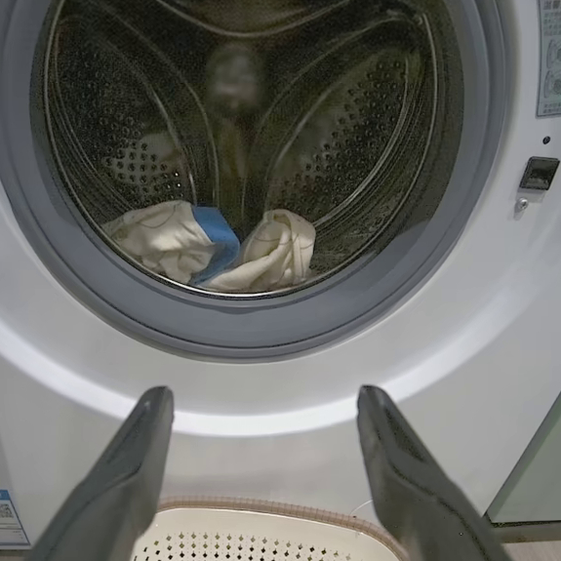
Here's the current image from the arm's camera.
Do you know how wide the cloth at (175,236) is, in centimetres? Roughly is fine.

around 8 cm

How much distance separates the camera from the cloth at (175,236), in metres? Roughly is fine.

around 0.42 m

